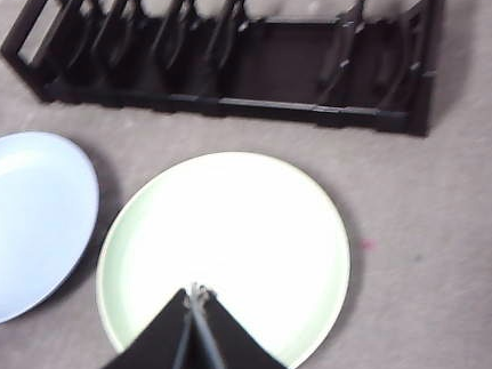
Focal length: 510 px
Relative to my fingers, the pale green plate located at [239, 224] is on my right.
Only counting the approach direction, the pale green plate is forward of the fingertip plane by 28.6 cm.
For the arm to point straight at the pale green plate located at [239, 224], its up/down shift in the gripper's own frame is 10.5 cm down.
